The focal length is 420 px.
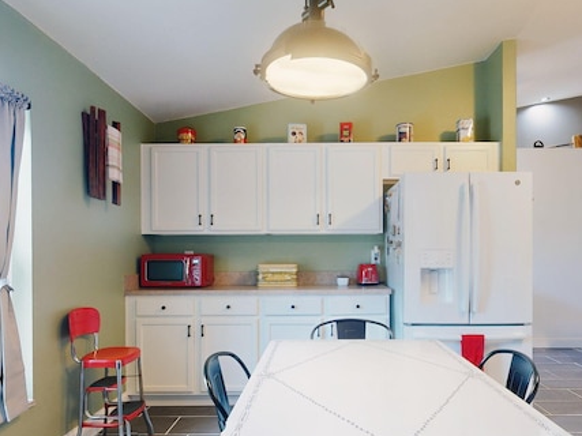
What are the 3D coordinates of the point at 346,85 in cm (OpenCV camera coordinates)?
(22, -51, 168)

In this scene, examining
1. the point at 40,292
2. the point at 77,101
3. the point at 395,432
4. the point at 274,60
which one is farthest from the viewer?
the point at 77,101

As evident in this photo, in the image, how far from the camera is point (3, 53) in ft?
7.34

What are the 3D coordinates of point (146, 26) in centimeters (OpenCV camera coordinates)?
(-83, -111, 263)

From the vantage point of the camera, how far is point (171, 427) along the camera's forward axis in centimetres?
292

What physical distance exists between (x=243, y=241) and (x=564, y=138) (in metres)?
4.47

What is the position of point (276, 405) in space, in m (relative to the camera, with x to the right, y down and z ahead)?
(-0.04, 0.55, 1.20)

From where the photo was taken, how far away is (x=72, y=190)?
274 centimetres

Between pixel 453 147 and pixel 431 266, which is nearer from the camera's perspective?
pixel 431 266

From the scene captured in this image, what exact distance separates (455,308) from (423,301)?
0.76ft

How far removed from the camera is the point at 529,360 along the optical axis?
162cm

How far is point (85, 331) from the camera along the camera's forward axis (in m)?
2.64

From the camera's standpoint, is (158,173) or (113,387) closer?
(113,387)

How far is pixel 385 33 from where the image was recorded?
3217 mm

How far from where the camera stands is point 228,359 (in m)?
3.47

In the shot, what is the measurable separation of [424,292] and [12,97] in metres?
2.72

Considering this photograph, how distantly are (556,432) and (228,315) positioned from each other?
8.88ft

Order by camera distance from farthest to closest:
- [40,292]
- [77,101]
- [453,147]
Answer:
1. [453,147]
2. [77,101]
3. [40,292]

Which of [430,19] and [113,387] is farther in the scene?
[430,19]

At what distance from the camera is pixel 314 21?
1.50 metres

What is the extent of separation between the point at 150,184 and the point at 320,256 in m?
1.66

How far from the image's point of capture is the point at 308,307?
11.0 ft

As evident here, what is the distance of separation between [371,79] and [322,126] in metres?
2.45
